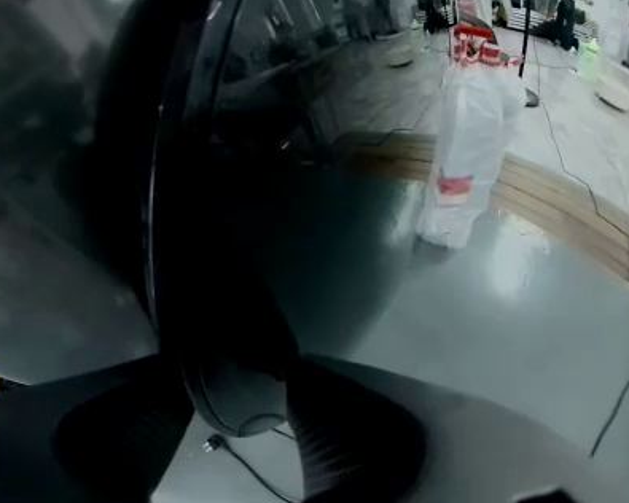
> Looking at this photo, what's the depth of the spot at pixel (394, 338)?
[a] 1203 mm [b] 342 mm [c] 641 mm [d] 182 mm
[c]
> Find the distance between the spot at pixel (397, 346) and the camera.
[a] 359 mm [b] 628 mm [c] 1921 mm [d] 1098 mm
[b]
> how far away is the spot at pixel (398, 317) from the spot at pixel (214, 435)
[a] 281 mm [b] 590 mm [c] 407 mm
[b]
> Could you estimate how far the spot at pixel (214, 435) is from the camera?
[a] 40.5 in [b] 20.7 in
[b]
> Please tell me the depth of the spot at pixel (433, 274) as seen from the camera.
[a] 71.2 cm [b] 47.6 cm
[a]
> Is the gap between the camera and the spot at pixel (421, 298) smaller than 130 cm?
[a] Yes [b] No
[a]
